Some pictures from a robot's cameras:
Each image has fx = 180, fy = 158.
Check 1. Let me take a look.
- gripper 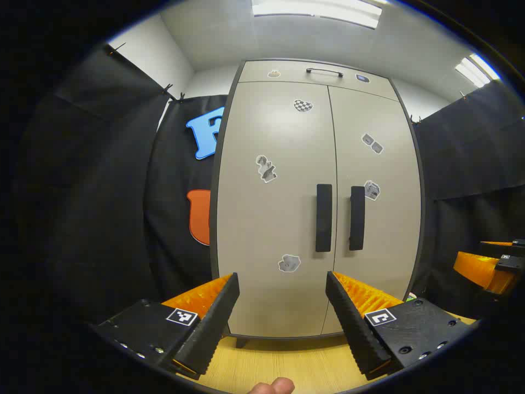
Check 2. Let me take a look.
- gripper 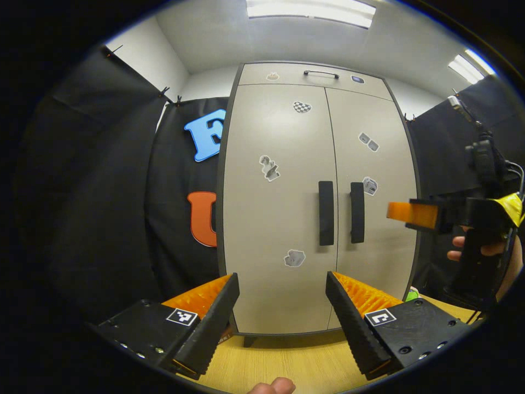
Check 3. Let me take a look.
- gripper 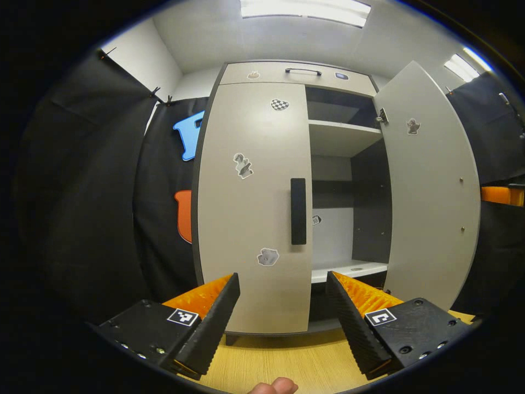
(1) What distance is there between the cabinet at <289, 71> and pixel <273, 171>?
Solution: That's roughly 38.0 cm.
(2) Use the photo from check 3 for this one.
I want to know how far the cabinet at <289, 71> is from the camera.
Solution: 40.0 cm from the camera.
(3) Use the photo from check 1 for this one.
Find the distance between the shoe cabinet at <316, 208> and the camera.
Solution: 30.4 cm from the camera.
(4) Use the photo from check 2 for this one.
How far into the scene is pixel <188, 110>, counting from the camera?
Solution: About 90.7 cm.
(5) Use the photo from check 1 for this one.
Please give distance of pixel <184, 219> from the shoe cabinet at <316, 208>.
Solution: Looks like 69.6 cm.
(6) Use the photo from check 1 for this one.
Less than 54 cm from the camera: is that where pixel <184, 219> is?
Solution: Nope.
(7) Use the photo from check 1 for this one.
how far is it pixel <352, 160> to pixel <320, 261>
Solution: Somewhere around 25.4 cm.
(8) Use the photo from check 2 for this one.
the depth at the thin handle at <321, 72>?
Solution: 39.0 cm from the camera.
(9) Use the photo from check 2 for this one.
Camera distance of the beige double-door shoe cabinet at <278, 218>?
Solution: 35.4 cm, roughly.
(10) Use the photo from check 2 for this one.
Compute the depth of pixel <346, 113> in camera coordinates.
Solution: About 37.2 cm.
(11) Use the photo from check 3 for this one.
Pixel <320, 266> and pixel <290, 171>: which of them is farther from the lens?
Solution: It's pixel <320, 266>.
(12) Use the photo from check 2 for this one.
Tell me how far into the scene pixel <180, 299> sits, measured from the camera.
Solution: Somewhere near 8.9 cm.
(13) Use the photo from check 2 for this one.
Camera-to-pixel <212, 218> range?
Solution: About 81.1 cm from the camera.
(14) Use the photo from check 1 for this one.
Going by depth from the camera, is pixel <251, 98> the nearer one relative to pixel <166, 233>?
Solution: Yep.
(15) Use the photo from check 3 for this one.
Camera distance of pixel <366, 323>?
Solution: It's roughly 5.3 cm from the lens.
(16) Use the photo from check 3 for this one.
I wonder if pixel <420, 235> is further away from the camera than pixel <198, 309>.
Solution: Yep.
